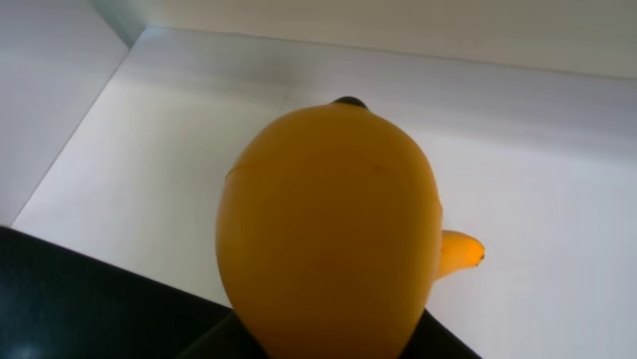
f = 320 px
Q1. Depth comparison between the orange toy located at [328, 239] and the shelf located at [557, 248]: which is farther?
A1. The shelf.

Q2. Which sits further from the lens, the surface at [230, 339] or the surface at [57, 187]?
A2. The surface at [57, 187].

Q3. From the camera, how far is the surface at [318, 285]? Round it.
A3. 7 centimeters.

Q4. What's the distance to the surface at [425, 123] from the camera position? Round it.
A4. 21 centimeters.

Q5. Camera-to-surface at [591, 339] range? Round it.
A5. 15 centimeters.

